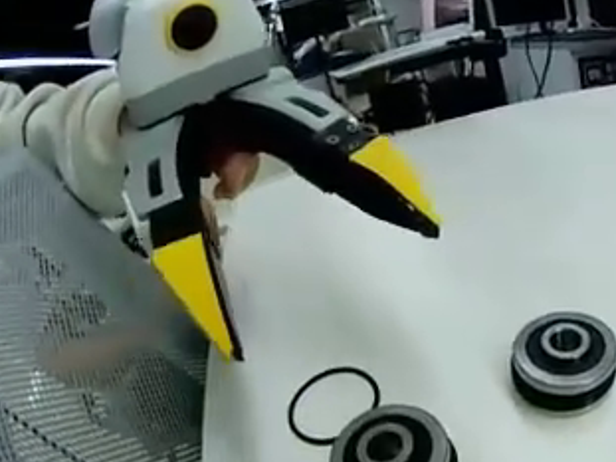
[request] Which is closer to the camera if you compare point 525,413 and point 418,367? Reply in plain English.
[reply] Point 525,413, by the look of it.
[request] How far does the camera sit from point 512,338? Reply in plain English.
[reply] 169mm.
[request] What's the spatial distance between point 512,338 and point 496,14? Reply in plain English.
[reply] My estimate is 2475mm.
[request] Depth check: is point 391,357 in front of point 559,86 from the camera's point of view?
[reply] Yep
